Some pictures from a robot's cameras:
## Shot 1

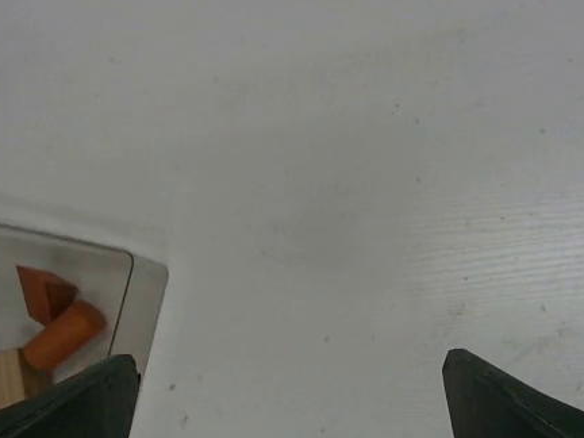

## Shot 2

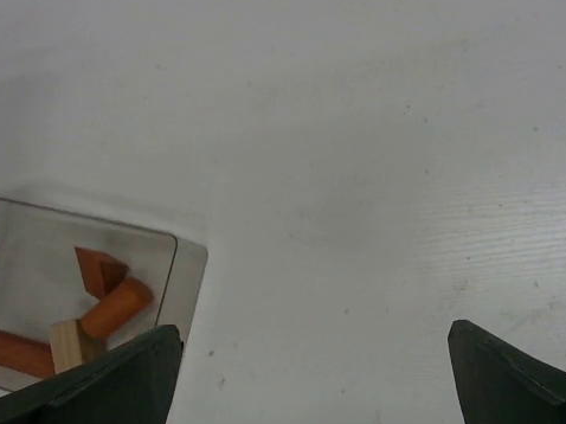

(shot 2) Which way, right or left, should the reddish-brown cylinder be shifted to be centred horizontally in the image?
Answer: Right
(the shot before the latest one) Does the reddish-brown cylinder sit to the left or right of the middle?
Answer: Left
